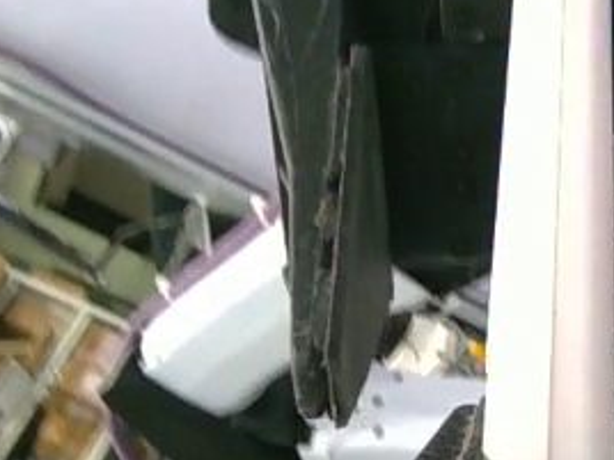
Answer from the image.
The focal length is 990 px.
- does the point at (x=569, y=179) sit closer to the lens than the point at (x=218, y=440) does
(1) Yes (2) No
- 1
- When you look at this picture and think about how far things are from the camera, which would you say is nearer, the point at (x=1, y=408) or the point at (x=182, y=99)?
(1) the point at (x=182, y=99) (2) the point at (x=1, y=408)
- 1
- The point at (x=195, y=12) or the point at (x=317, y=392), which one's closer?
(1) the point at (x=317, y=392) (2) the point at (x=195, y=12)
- 1
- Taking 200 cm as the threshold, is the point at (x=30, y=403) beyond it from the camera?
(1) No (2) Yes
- 2
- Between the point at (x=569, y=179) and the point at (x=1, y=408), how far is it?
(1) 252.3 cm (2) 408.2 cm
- 2
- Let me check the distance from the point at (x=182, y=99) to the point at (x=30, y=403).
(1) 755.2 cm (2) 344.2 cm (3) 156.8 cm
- 2
